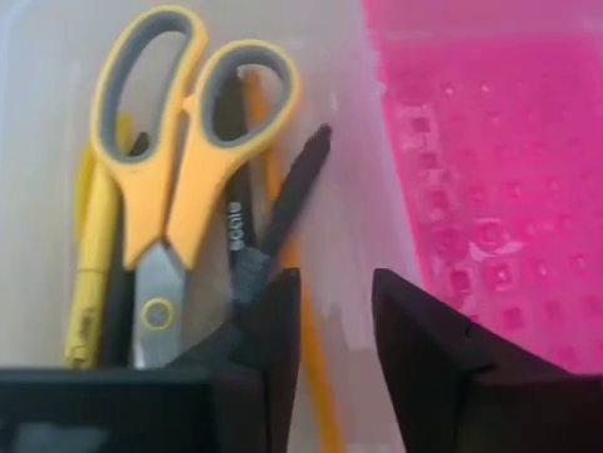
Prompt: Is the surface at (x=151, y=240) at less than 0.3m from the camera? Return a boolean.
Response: true

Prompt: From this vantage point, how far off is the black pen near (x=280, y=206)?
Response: 0.150m

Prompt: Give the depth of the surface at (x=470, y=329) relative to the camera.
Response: 0.072m

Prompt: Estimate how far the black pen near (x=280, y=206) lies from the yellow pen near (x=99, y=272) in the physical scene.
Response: 0.066m

